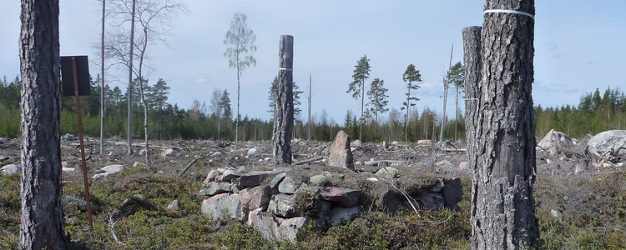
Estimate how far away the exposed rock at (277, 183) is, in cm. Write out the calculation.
Edge pixels: (281, 172), (272, 194)
Real size ≈ 37.9 cm
Apparent size = √((281 − 272)² + (194 − 172)²) = 24 px
Focal length ≈ 370 px
Depth = focal length × real size ÷ apparent size = 370 × 37.9 ÷ 24 = 584.3 cm
